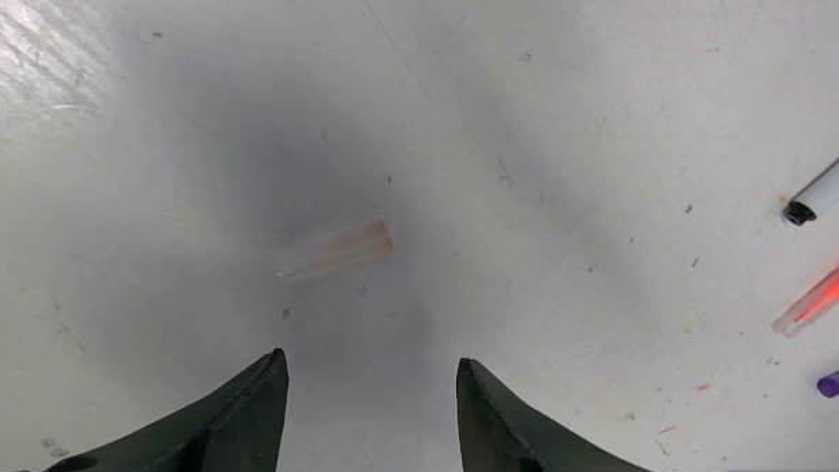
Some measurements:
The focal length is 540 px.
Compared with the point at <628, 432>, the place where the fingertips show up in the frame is higher.
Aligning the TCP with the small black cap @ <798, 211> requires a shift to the right.
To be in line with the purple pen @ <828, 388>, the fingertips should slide 22.8 cm right.
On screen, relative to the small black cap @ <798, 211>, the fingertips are lower.
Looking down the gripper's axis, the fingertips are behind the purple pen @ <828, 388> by 6.3 cm.
